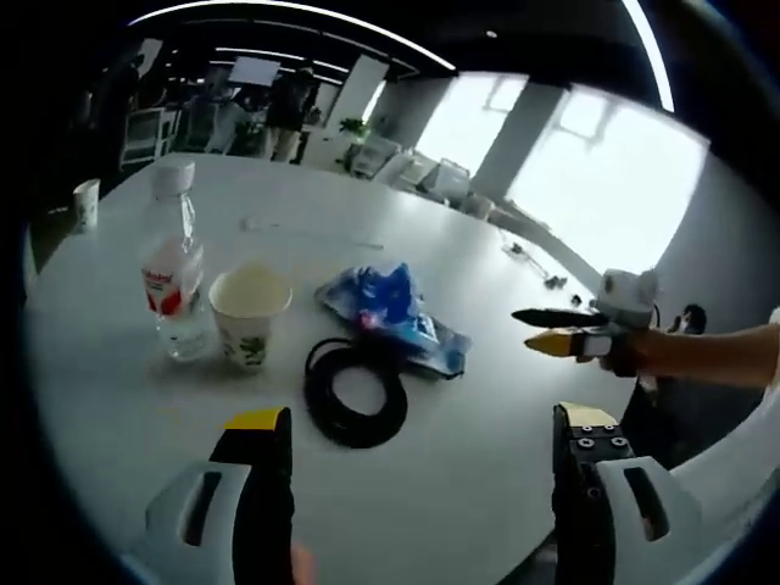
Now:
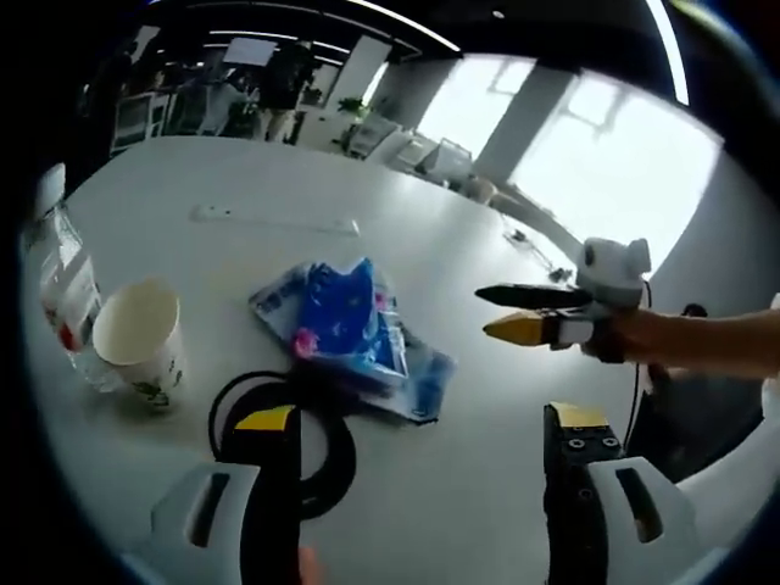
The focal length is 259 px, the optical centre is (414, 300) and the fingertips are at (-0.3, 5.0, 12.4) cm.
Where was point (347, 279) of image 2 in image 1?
[389, 279]
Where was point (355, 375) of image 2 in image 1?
[404, 342]
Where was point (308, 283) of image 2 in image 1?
[359, 281]
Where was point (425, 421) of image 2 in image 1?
[454, 374]
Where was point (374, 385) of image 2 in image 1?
[417, 350]
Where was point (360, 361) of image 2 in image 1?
[409, 330]
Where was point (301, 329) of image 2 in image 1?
[363, 310]
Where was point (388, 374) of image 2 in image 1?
[428, 341]
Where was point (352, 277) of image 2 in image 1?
[392, 277]
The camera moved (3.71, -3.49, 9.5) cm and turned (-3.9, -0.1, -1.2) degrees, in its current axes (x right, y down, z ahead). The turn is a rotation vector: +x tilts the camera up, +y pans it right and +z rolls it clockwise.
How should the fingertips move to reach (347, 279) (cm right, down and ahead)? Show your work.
Match in image 1: (389, 279)
Lens distortion: small
Corrected for the turn = (389, 279) rotated by (3.9, 0.1, 1.2) degrees = (390, 261)
Parallax in x = 390 - 347 = 43 px
Pixels from centre = 390 - 414 = -24 px
Depth = (focal length * move right - pixels from centre * move ahead) / parallax = (259 * 3.71 - (-24) * 9.5) / 43 = (960.89 - (-228)) / 43 = 1188.89 / 43 = 27.6 cm
Right of the camera = (x - centre x) * depth / focal length = (347 - 414) * 27.6 / 259 = -7.1 cm
Down from the camera = (y - centre y) * depth / focal length = (279 - 300) * 27.6 / 259 = -2.2 cm
From the fingertips = (right, down, depth) - fingertips = (-7.1, -2.2, 27.6) - (-0.3, 5.0, 12.4) = (-6.8, -7.2, 15.2) cm
Between the fingers? no
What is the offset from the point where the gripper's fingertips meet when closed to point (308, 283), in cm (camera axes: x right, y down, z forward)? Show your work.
Match in image 1: (359, 281)
Lens distortion: too large to triangulate
Estimated depth: about 26.0 cm
Right of the camera: about -11.3 cm
Down from the camera: about -1.8 cm
From the fingertips = (right, down, depth) - fingertips = (-11.3, -1.8, 26.0) - (-0.3, 5.0, 12.4) = (-11.0, -6.8, 13.6) cm
Between the fingers? no
